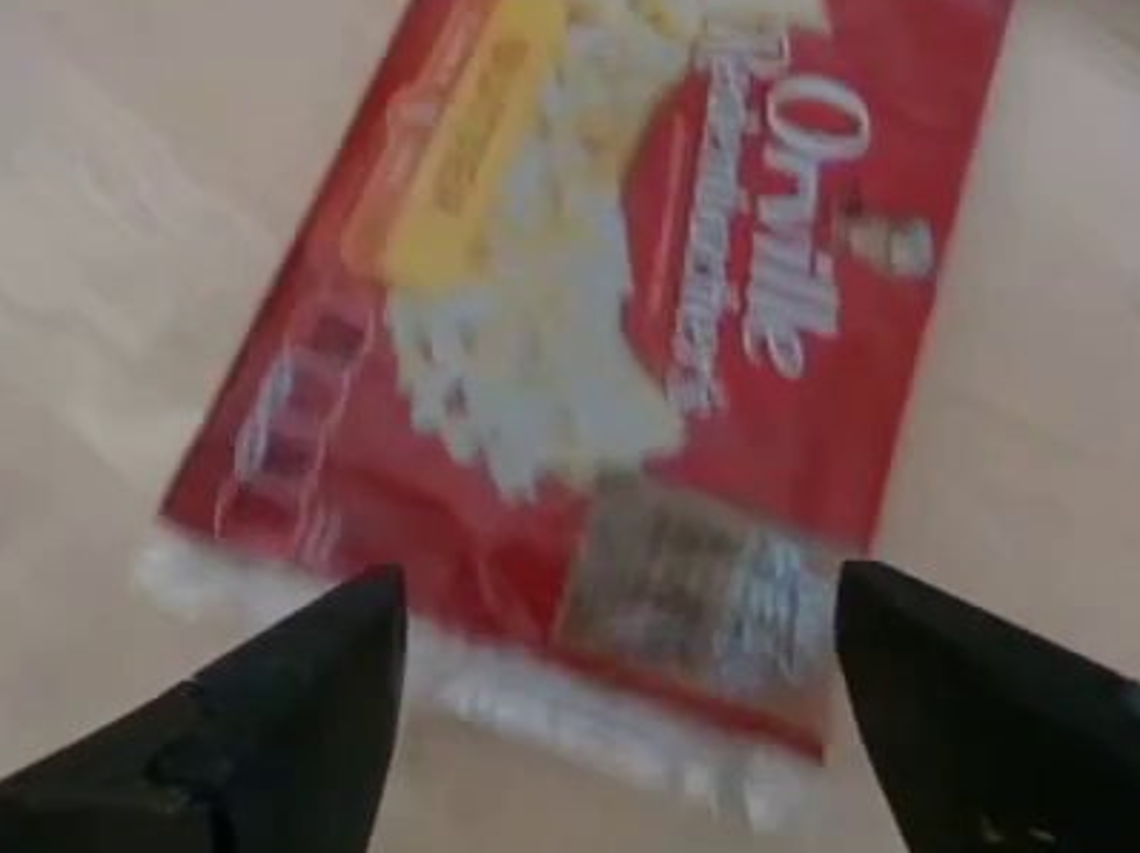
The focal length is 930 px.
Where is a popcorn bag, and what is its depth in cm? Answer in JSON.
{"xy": [559, 405], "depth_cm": 13.8}
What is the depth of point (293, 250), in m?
0.149
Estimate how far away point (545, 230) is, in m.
0.146
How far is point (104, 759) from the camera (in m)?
0.061
